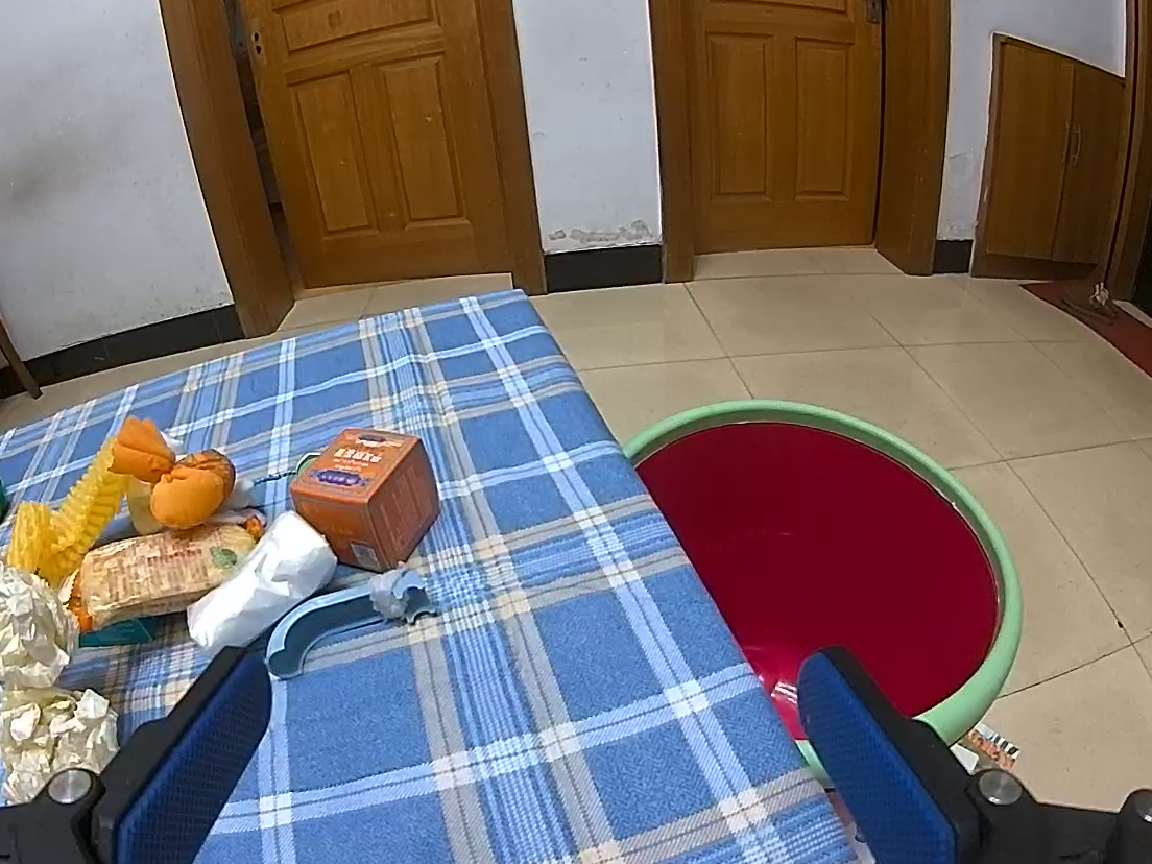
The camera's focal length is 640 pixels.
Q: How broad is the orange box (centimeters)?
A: 5.8 cm.
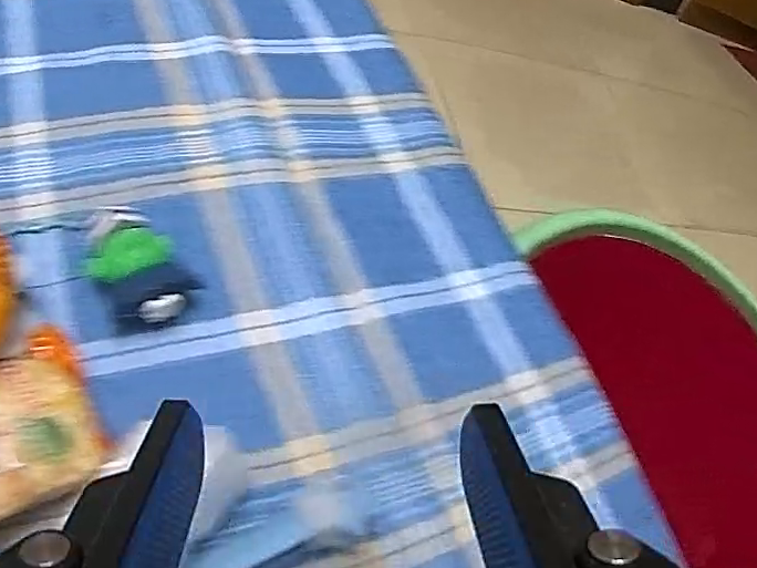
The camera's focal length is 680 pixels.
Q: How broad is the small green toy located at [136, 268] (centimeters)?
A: 2.7 cm.
